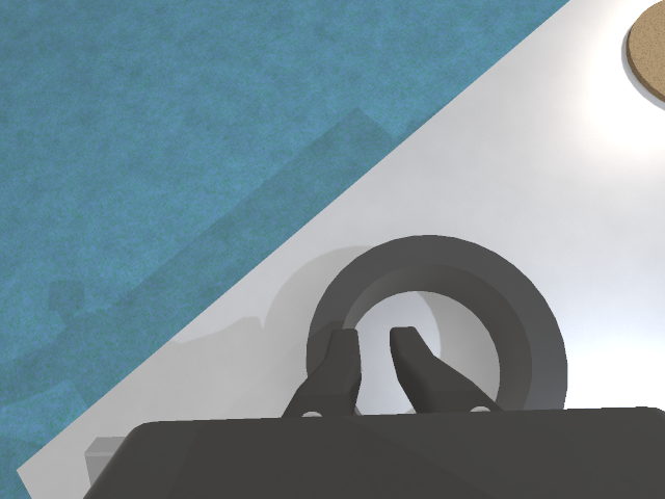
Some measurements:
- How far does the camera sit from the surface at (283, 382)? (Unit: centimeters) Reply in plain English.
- Looking through the camera, the surface at (283, 382) is about 23.0 centimeters away.
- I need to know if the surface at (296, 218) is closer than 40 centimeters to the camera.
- no
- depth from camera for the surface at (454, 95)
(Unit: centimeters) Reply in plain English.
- The range from the camera to the surface at (454, 95) is 110.2 centimeters.
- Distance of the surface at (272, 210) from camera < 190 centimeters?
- yes
